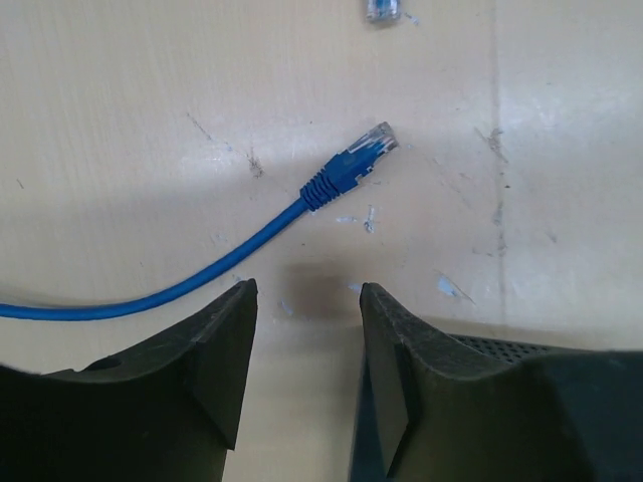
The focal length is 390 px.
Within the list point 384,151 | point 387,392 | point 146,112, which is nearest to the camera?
point 387,392

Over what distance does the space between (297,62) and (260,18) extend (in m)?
0.02

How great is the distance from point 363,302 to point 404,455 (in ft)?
0.26

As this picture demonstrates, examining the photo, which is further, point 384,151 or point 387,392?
point 384,151

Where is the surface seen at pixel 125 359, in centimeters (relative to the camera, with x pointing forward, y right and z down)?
(7.7, -3.9, 2.2)

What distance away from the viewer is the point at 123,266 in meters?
0.18

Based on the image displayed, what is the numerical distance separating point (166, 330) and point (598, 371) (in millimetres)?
90

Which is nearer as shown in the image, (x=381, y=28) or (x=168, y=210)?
(x=381, y=28)

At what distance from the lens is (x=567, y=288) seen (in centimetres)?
16.1

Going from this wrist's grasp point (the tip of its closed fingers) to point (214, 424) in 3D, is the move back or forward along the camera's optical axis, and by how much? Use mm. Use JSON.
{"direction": "back", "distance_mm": 55}

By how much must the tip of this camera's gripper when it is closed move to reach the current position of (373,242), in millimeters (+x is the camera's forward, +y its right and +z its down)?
(17, 26, -18)

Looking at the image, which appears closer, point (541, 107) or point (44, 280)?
point (541, 107)

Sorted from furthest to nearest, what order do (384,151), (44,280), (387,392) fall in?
1. (44,280)
2. (384,151)
3. (387,392)

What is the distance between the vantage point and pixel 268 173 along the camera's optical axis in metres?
0.17

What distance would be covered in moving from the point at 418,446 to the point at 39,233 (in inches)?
7.58

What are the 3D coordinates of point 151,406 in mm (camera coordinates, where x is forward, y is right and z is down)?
(61, -27, 25)

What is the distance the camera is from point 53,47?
165 millimetres

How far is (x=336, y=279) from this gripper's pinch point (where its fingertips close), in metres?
0.02

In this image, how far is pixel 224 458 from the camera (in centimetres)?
10.5

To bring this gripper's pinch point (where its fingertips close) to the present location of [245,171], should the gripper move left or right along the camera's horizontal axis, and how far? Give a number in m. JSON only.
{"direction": "left", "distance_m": 0.027}

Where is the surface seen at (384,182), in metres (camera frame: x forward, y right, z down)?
(0.161, 0.025, -0.026)

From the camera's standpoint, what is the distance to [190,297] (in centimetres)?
18.0

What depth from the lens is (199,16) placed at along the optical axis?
0.16 m

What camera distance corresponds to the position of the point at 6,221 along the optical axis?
183 millimetres

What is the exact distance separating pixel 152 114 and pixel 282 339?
113mm

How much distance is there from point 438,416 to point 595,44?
0.16 metres

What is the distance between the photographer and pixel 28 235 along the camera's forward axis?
0.600 ft
